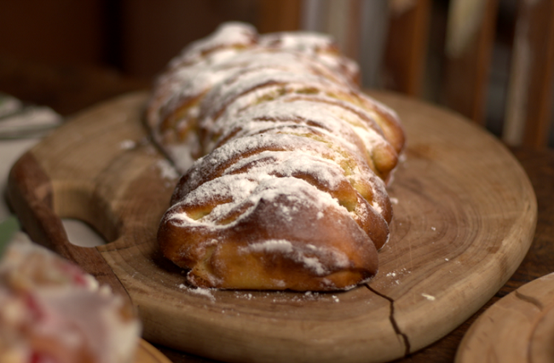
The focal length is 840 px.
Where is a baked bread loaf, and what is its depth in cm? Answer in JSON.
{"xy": [274, 164], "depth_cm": 55.2}
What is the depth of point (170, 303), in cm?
52.0
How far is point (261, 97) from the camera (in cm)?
67.6
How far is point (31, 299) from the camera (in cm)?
38.3
